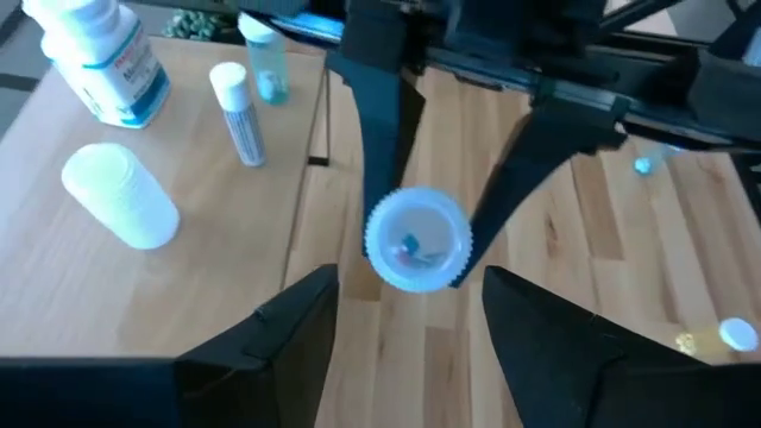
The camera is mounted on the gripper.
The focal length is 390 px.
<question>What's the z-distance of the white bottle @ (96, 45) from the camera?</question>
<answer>215 mm</answer>
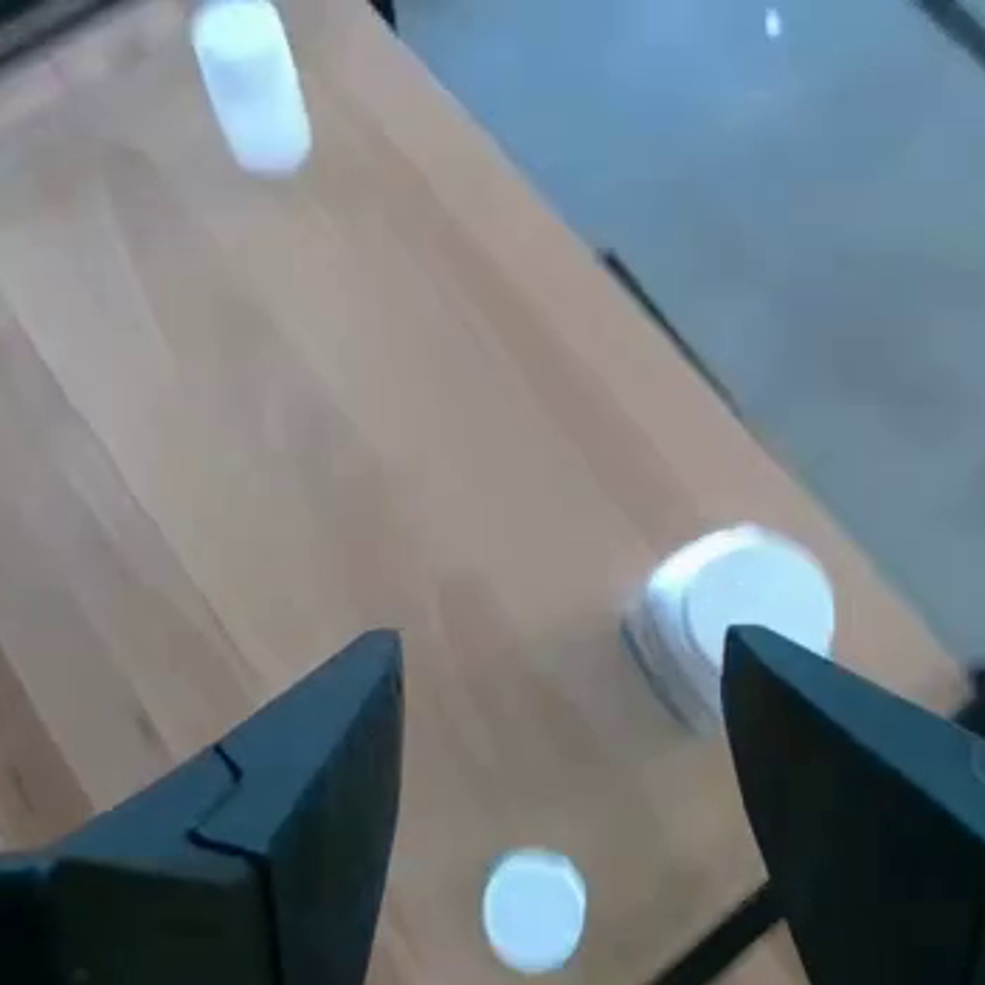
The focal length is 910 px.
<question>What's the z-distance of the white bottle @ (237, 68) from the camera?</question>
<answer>323 mm</answer>
